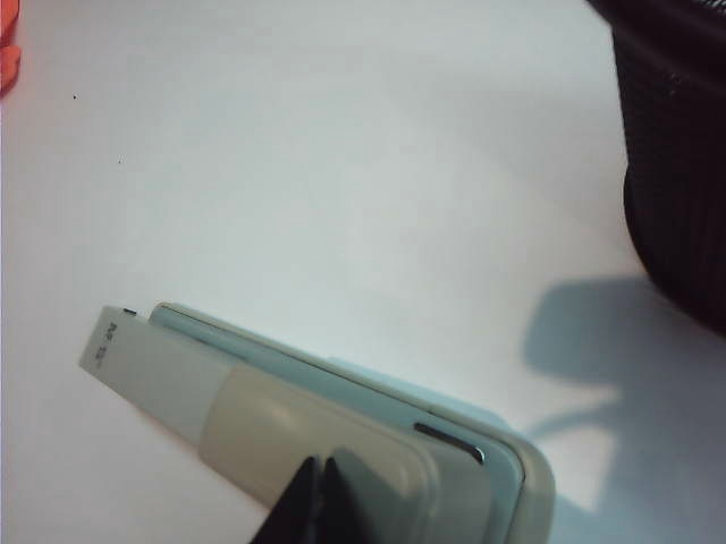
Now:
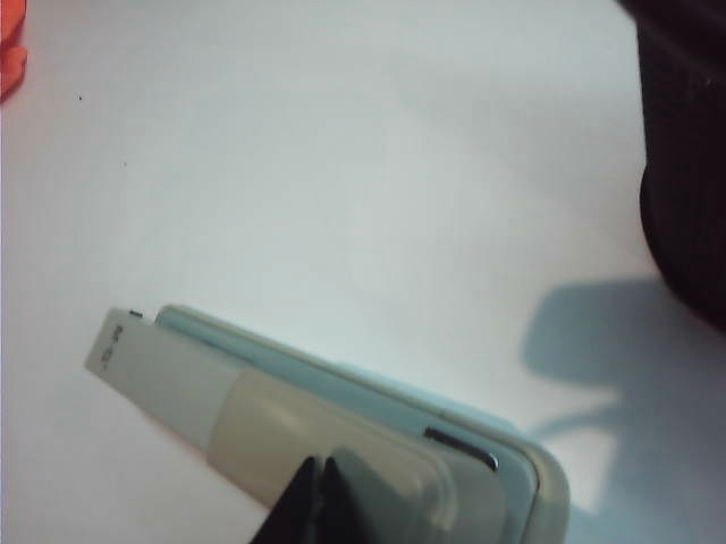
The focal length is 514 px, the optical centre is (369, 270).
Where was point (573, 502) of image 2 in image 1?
[560, 494]
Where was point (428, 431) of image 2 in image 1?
[417, 425]
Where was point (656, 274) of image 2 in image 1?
[642, 271]
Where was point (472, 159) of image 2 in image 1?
[464, 159]
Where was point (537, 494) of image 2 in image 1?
[522, 486]
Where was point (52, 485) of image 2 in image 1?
[46, 483]
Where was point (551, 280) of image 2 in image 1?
[542, 278]
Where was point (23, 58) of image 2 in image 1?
[17, 57]
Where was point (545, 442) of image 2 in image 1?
[539, 439]
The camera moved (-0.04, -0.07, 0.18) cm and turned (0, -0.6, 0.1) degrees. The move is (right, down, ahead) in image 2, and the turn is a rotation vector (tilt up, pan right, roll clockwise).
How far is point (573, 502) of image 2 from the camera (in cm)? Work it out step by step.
Match in image 1: (560, 494)
Lens distortion: small
Corrected for the turn = (560, 494) rotated by (0, 0.6, -0.1) degrees = (567, 495)
Parallax in y = 495 − 502 = -7 px, too small to triangulate
Depth by eye ≈ 12.5 cm
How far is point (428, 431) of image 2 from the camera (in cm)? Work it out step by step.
Match in image 1: (417, 425)
Lens distortion: small
Corrected for the turn = (417, 425) rotated by (0, 0.6, -0.1) degrees = (423, 425)
Parallax in y = 425 − 431 = -6 px, too small to triangulate
Depth by eye ≈ 14.0 cm
